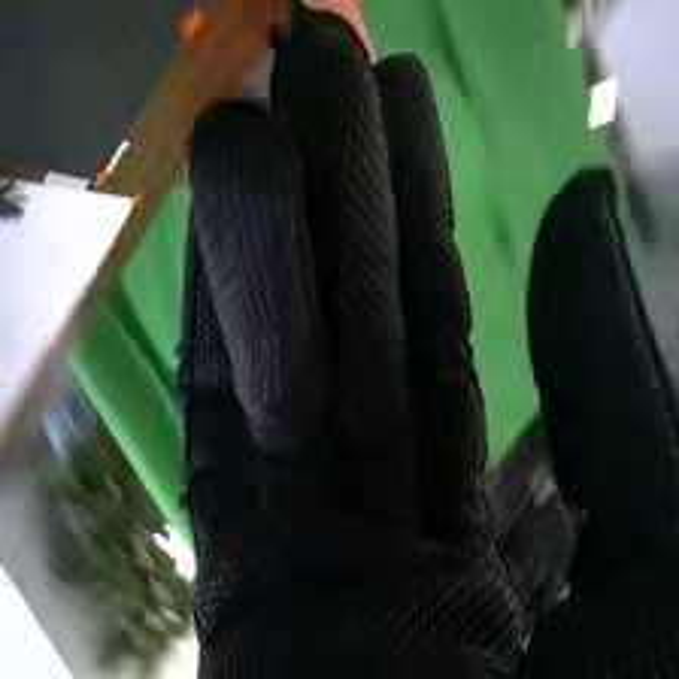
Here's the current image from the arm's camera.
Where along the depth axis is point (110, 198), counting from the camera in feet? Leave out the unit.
1.2
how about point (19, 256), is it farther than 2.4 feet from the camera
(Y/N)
N
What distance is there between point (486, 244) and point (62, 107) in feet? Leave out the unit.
4.2
